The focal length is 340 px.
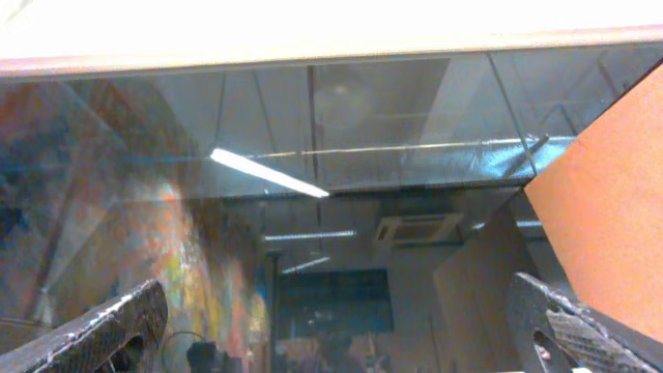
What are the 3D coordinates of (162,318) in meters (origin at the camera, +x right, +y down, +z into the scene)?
(-0.045, 0.036, 0.091)

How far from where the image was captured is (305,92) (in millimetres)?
487

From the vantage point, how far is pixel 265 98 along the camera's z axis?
0.478 meters

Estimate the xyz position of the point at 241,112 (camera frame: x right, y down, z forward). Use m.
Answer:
(-0.120, -0.101, 0.465)

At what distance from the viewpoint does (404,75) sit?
51.0 cm

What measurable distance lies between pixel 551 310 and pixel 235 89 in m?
0.478

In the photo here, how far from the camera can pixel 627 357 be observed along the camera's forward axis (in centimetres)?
5.8

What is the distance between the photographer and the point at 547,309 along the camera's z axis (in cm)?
7.7

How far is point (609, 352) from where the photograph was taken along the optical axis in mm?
61

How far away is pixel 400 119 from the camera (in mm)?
469

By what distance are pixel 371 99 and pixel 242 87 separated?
0.613ft

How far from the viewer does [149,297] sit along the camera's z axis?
8.4cm

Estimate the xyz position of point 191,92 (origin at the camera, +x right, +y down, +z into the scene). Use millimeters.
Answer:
(-196, -132, 478)

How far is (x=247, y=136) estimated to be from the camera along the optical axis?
1.464 ft
